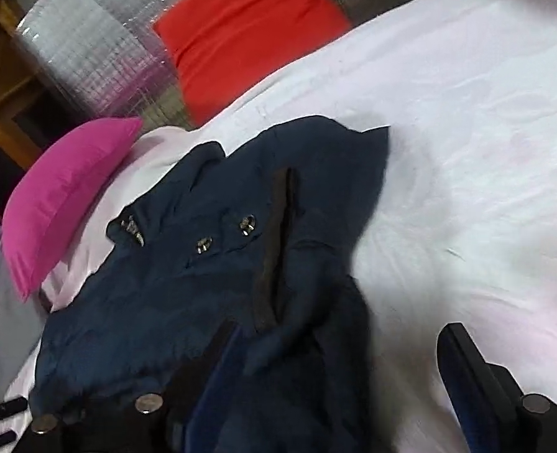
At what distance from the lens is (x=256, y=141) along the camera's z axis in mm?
363

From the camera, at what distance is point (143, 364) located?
24.1 cm

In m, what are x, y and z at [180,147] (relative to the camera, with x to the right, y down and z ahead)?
(-0.187, -0.146, 0.695)

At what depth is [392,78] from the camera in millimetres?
375

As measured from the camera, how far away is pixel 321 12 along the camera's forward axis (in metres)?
0.686

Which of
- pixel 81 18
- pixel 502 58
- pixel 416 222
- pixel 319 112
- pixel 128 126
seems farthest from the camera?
pixel 81 18

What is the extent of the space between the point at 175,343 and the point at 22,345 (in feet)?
2.279

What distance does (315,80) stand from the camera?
0.512 meters

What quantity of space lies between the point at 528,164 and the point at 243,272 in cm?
19.0

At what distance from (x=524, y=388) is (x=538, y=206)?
10.3cm

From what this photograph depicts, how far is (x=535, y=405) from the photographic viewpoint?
0.063 metres

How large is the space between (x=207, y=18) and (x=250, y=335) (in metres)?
0.805

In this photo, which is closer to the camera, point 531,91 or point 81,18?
point 531,91

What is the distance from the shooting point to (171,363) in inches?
8.84

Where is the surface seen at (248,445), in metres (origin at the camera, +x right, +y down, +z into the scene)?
(-0.018, 0.108, 0.167)

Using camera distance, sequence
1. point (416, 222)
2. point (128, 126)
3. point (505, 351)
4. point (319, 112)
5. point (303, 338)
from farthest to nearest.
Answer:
1. point (128, 126)
2. point (319, 112)
3. point (416, 222)
4. point (303, 338)
5. point (505, 351)

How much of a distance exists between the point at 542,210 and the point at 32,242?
0.732m

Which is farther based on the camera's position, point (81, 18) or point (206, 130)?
point (81, 18)

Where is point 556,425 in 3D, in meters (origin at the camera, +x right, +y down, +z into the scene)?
(0.056, 0.042, 0.055)

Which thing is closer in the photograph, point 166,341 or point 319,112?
point 166,341

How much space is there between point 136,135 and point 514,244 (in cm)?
64.5

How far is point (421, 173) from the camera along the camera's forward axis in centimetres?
25.5

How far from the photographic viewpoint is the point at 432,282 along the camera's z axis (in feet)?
0.634
